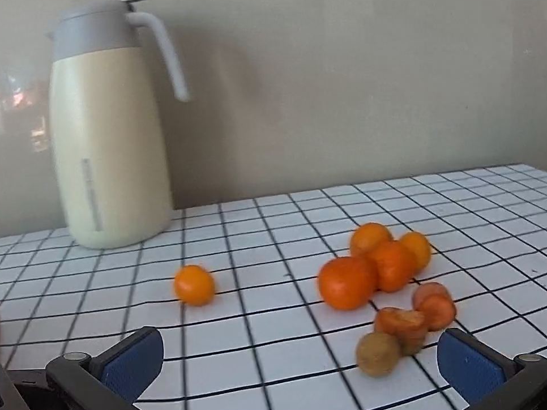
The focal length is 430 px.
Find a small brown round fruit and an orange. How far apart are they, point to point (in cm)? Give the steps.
Small brown round fruit: pixel (378, 353), depth ≈ 23.0 cm
Orange: pixel (346, 281), depth ≈ 29.5 cm
Offset in the image plane ≈ 3.5 cm
Depth offset = 29.5 − 23.0 = 6.5 cm
Straight-line distance = √(offset in the image plane² + depth offset²) = √(3.5² + 6.5²) = 7.4 cm
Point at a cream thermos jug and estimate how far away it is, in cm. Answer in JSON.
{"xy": [104, 115], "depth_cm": 39.4}
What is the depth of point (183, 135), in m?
0.56
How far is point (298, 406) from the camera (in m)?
0.22
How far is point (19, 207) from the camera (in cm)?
52.4
